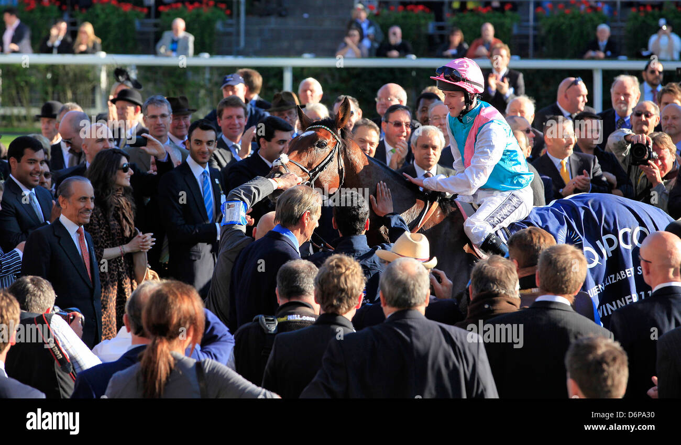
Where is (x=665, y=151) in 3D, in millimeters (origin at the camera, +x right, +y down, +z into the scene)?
(2506, -552, 6156)

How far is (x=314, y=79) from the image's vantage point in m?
9.27

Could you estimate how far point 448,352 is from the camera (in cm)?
285

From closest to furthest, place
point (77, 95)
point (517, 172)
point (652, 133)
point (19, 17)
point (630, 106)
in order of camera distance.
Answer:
point (517, 172) → point (652, 133) → point (630, 106) → point (77, 95) → point (19, 17)

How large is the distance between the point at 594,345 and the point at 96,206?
157 inches

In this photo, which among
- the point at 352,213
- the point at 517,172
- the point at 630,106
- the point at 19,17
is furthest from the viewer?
the point at 19,17

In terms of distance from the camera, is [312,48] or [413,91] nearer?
[413,91]

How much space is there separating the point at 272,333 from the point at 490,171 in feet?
6.58

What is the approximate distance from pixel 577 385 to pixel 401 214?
2.36 metres

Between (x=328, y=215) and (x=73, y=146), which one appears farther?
(x=73, y=146)

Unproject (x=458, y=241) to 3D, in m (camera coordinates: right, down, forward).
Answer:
(0.72, 0.11, 4.88)

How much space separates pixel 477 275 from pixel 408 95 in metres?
6.87

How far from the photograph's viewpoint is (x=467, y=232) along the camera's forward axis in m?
4.76

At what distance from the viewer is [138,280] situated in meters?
5.69

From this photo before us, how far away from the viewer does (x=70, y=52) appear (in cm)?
1212

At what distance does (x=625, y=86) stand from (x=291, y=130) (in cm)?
376

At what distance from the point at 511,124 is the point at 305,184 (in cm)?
276

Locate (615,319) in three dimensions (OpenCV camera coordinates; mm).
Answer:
(1217, 430, 3529)

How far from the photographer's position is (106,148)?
6102mm

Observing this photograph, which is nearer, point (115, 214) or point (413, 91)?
point (115, 214)

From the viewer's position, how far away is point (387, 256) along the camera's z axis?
13.2 feet

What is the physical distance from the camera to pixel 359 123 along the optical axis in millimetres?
6750

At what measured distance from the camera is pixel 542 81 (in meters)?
10.2
